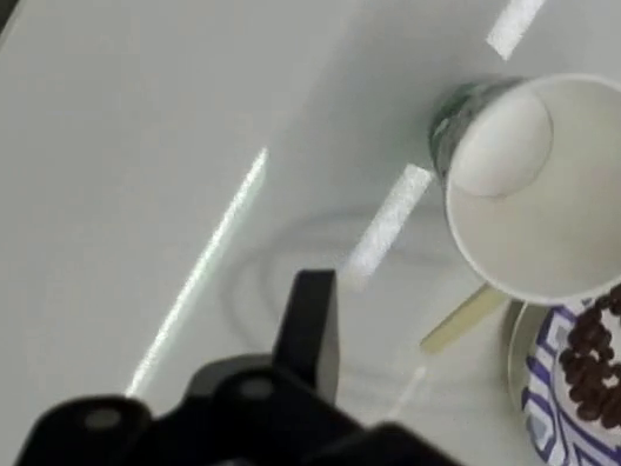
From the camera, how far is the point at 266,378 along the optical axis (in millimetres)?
119

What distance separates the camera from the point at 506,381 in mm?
457

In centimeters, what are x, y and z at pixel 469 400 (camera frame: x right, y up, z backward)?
(8.6, -9.0, -45.9)

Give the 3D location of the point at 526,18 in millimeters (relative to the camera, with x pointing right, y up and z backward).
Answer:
(102, 102, -397)

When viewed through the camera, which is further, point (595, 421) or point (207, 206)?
point (595, 421)

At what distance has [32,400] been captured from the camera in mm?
448

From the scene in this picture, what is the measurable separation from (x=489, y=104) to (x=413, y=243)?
0.445 feet

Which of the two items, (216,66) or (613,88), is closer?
(613,88)

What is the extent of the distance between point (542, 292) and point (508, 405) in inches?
6.22

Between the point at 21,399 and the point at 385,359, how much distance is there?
180mm

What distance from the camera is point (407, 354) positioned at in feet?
1.474

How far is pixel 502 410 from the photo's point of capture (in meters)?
0.462

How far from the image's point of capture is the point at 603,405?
460 mm

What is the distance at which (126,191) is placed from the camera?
0.417m

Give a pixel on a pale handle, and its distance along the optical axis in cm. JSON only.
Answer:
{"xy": [466, 318], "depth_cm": 44.2}

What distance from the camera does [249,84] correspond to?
1.324 ft

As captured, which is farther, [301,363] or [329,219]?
[329,219]

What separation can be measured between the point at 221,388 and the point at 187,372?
33.6 centimetres
